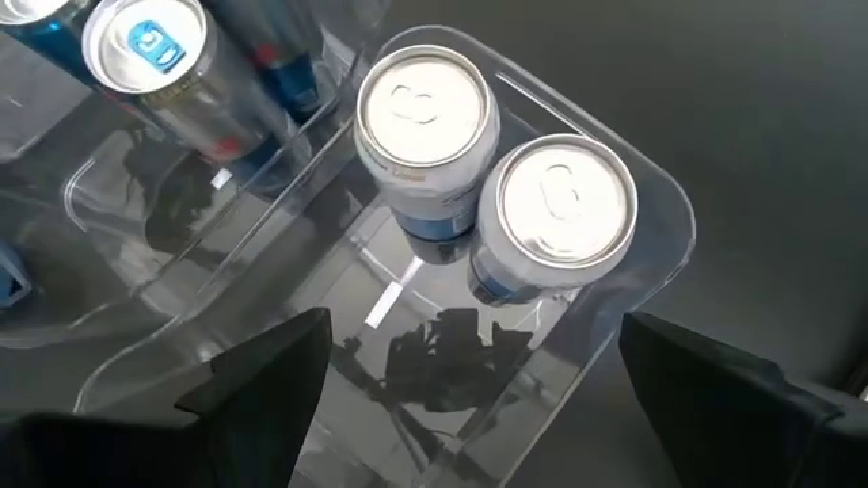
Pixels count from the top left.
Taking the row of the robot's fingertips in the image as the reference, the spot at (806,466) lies below it.
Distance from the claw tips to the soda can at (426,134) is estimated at 98 mm.
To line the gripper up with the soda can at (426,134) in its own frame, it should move 14 mm left and 35 mm up.
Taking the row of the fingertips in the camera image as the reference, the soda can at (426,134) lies above it.
